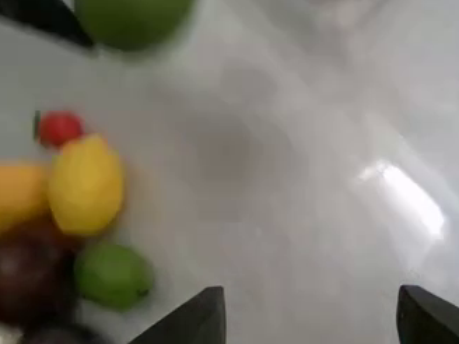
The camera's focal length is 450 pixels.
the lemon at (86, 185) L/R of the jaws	left
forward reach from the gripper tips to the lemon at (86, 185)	19.9 centimetres
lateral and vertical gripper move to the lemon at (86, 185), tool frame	left 13.4 centimetres, down 2.3 centimetres
